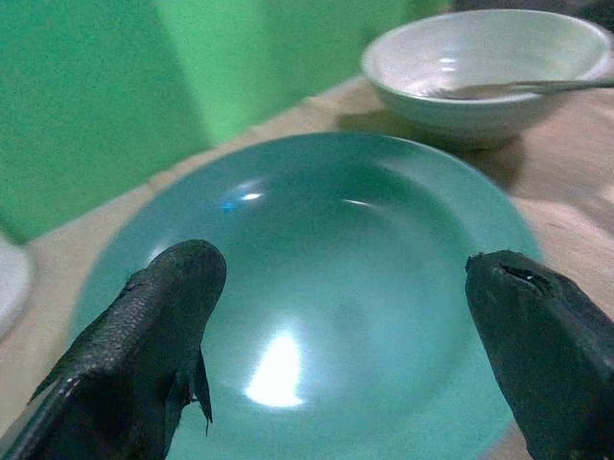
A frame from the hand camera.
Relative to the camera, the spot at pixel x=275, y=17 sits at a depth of 35 cm.
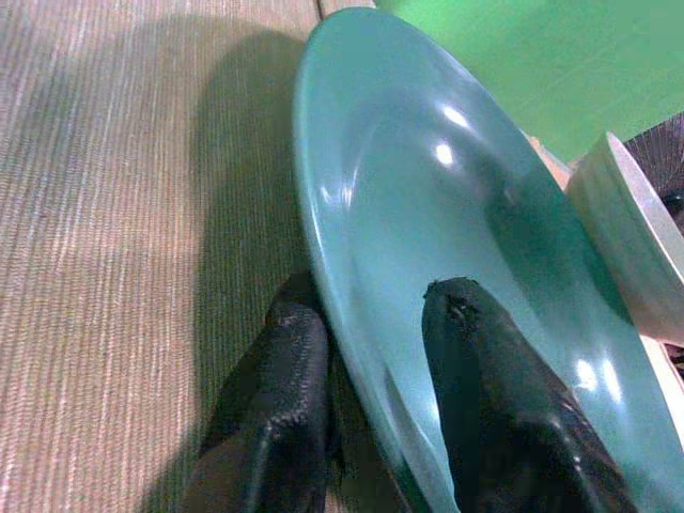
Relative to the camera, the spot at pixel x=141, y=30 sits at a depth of 13 cm.
